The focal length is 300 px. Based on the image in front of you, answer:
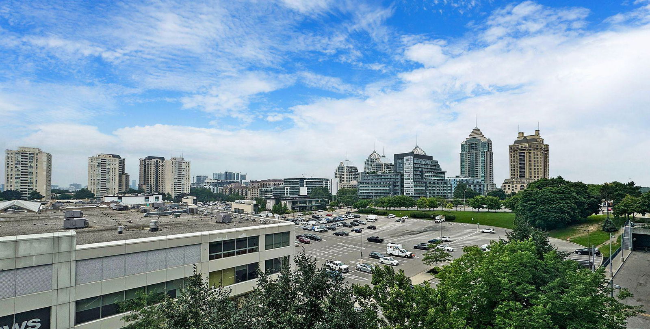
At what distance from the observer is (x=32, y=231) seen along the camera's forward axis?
67.5ft

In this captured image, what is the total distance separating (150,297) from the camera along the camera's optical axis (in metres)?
13.7

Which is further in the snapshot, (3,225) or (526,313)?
(3,225)

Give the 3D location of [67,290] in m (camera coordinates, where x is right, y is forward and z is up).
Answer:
(-13.46, 15.48, -6.59)

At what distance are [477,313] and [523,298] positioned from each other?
264cm

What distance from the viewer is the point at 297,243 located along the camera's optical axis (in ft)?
184

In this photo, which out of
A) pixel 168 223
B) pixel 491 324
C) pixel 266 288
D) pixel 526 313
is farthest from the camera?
pixel 168 223

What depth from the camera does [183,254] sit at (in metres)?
19.9

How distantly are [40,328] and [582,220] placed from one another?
279 ft

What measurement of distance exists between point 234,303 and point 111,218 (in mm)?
28828

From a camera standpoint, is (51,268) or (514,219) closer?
(51,268)

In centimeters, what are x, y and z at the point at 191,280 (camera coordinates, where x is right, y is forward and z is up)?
(-556, 1232, -482)

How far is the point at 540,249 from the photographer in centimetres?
2209

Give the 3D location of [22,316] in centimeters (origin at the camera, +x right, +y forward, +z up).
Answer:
(-1466, 1434, -736)

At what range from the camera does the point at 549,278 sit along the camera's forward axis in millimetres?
16734

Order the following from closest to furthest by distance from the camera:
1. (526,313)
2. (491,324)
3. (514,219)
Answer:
(526,313)
(491,324)
(514,219)

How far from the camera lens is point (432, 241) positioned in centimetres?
5422

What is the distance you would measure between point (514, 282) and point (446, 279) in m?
4.73

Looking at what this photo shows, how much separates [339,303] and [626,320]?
26.5 metres

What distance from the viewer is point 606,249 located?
45812 millimetres

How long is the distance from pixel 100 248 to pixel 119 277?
82.0 inches

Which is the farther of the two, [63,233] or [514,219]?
[514,219]

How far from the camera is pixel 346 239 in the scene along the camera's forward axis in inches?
2418
